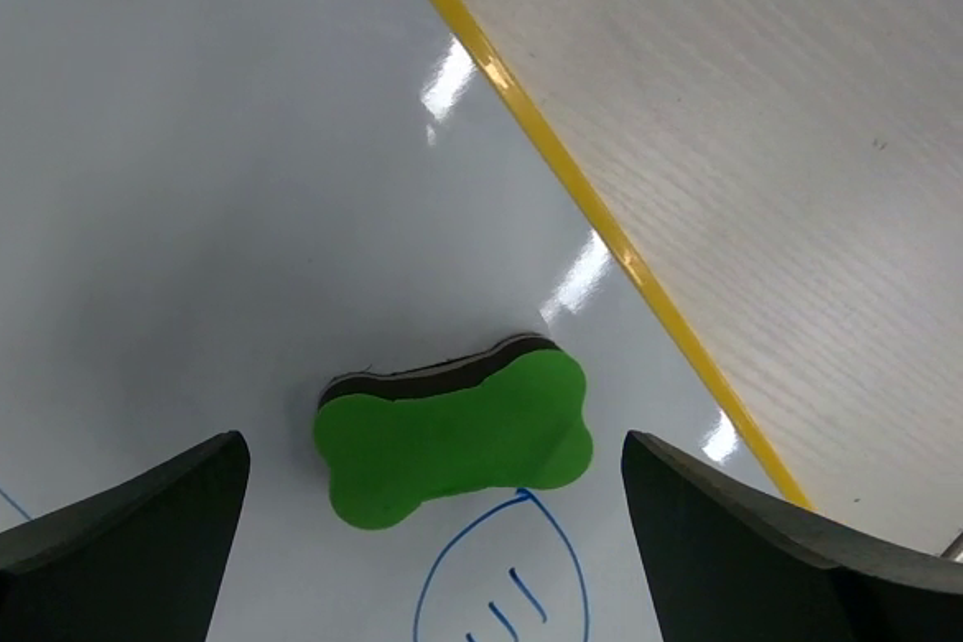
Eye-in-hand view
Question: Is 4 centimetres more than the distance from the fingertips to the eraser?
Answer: yes

